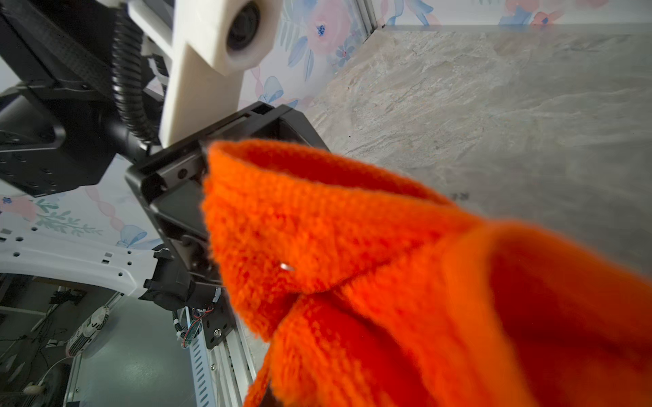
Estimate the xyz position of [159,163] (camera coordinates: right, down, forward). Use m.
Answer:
(-0.078, -0.019, 0.118)

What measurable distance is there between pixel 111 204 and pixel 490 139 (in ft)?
2.72

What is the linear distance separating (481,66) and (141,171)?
0.54 metres

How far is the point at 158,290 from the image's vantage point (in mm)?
381

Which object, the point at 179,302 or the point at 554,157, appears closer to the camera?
the point at 554,157

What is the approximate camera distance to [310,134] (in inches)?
6.34

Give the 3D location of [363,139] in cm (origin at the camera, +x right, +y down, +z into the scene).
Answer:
(11.1, -12.9, 48.7)

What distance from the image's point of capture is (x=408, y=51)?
54.0 cm

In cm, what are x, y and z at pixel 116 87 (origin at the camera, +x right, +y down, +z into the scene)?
(-8.7, -4.9, 10.2)

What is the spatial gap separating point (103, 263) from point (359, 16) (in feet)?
2.73

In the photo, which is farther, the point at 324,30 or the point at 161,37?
the point at 324,30

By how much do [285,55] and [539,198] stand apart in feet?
2.06

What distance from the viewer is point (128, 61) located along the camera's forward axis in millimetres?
99

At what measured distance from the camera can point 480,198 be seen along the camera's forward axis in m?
0.32

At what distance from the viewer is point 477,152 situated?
0.35m

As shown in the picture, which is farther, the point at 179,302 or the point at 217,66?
the point at 179,302

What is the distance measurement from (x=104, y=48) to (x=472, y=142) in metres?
0.44

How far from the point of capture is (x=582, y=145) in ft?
0.93

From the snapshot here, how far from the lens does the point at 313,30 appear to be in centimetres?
63.9

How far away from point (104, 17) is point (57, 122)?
0.249ft

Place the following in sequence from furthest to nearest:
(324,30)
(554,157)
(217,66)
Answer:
(324,30), (554,157), (217,66)

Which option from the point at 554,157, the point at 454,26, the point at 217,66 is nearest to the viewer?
the point at 217,66

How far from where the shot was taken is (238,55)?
0.09m
